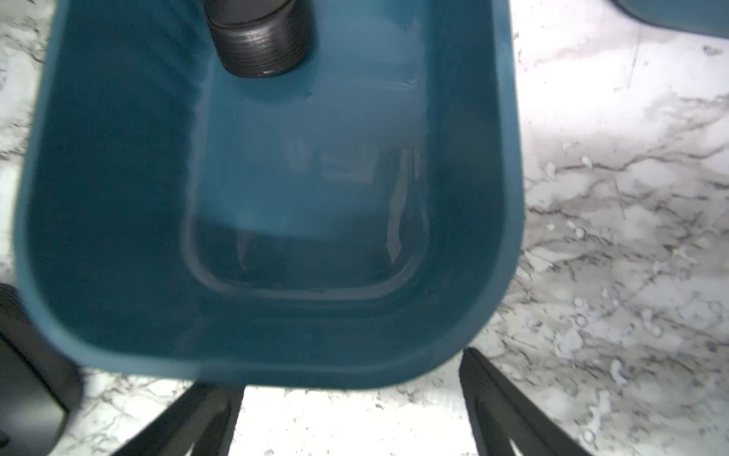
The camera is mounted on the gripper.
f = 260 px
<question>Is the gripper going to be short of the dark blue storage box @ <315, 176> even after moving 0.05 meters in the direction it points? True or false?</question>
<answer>true</answer>
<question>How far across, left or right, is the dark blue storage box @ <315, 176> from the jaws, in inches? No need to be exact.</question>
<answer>About 1 inch to the left.</answer>
